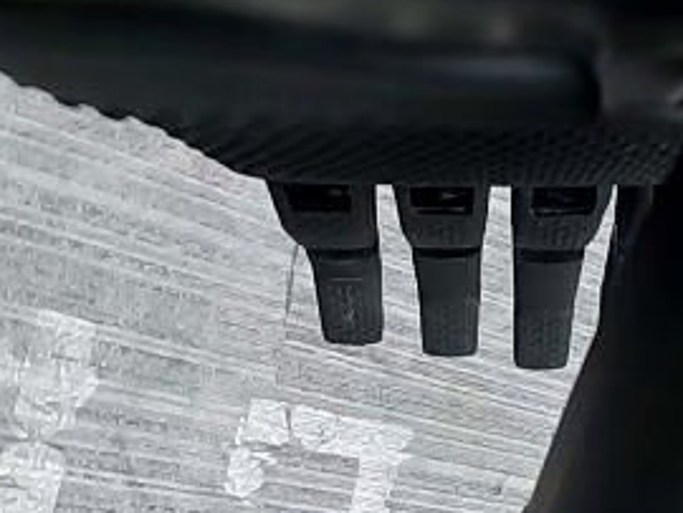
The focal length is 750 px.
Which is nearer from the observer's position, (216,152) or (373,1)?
(373,1)

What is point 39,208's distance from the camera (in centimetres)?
64.2

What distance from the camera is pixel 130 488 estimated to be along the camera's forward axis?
60.9cm

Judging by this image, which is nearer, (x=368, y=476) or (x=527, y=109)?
(x=527, y=109)

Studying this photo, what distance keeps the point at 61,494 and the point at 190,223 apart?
240 millimetres

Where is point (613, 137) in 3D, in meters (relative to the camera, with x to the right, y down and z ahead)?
(0.022, -0.010, 0.060)

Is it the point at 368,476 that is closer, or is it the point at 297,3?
the point at 297,3

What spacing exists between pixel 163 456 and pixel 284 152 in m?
0.59

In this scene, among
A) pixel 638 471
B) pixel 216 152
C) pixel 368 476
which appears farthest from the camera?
pixel 368 476

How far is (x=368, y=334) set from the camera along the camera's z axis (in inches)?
6.62

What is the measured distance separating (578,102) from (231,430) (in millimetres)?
627

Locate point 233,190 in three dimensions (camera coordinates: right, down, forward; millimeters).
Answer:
(-89, -54, 712)

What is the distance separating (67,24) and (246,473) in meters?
0.62

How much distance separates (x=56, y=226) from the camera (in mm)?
642

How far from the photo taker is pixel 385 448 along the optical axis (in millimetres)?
701

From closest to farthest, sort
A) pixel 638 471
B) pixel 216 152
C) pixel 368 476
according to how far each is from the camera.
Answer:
pixel 638 471, pixel 216 152, pixel 368 476

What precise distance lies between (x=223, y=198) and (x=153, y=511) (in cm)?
27.2

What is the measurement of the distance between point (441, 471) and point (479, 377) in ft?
0.36

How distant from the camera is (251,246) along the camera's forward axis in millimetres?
705

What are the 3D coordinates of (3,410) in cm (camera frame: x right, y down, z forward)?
(-24.0, 11.5, 59.4)

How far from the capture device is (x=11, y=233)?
0.63m

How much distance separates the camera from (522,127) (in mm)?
60

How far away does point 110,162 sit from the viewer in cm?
67.4
